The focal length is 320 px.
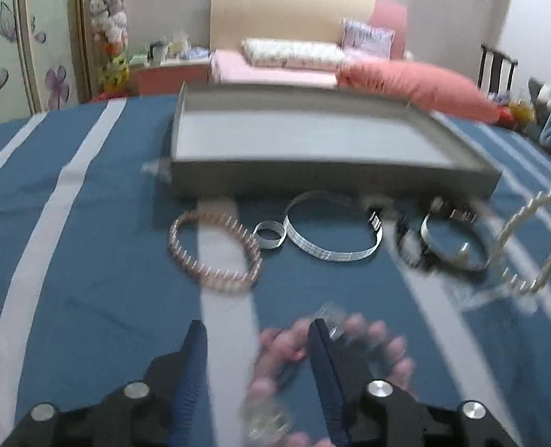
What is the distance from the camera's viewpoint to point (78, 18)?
146.6 cm

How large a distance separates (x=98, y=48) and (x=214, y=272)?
7.046 feet

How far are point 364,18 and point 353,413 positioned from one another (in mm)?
2534

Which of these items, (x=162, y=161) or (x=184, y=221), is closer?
(x=184, y=221)

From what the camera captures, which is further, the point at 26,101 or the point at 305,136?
the point at 26,101

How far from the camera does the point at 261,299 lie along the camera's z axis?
0.173 meters

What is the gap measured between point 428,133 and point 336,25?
204.5cm

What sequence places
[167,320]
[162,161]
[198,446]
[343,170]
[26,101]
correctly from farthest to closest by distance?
[26,101] → [162,161] → [343,170] → [167,320] → [198,446]

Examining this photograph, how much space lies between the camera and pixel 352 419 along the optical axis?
6.7cm

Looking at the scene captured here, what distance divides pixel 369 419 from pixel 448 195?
26.5 cm

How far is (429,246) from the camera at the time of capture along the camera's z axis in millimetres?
214

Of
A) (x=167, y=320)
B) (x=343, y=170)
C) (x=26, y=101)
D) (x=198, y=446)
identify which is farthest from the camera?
(x=26, y=101)

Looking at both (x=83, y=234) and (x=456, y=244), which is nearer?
(x=83, y=234)

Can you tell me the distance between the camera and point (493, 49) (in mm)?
1888

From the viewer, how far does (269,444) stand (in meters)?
0.113

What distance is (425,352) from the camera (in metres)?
0.155

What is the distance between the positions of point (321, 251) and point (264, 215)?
48 millimetres

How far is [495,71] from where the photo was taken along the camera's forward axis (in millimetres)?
1981

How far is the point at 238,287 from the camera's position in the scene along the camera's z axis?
17.7 centimetres

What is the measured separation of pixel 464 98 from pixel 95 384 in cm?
157.5

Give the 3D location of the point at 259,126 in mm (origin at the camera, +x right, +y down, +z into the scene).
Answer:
(-17, -107, 345)

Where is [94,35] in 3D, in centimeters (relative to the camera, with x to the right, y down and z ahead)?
(-110.5, -122.1, 154.7)

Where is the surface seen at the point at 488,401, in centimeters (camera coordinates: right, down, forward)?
(12.2, 9.6, 13.1)
